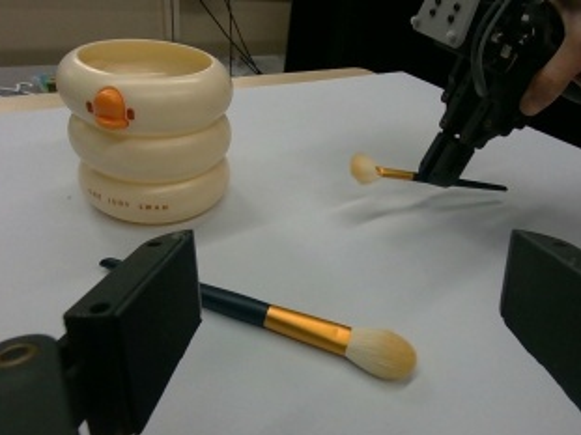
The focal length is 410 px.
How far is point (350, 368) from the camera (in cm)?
20.9
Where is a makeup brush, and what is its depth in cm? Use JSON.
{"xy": [378, 350], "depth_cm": 20.4}
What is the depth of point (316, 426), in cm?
18.1
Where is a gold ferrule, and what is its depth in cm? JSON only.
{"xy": [312, 331], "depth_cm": 21.3}
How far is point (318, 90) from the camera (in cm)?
55.9
